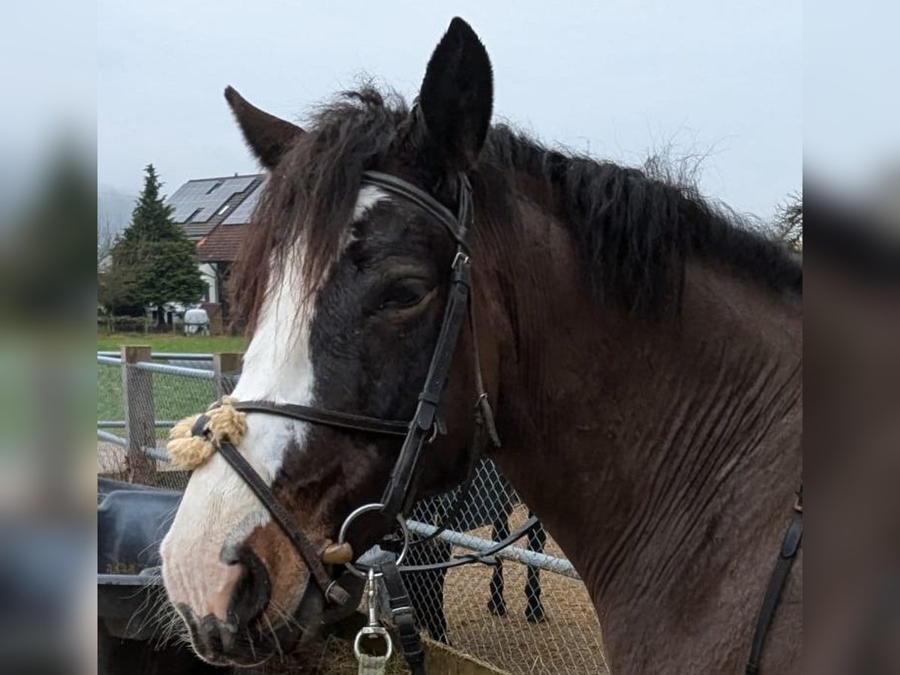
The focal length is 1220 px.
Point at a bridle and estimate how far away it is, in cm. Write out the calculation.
Position in the image: (385, 427)
Edges: (310, 574), (468, 181)
Size in the image = sqrt((468 - 310)^2 + (574 - 181)^2) = 424 px
Actual size ≈ 54.0 cm
Depth = focal length * actual size / size in the image = 1220 * 54.0 / 424 = 155.4 cm
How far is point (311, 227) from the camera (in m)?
1.536
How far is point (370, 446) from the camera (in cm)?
154.3
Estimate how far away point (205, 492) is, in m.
1.462
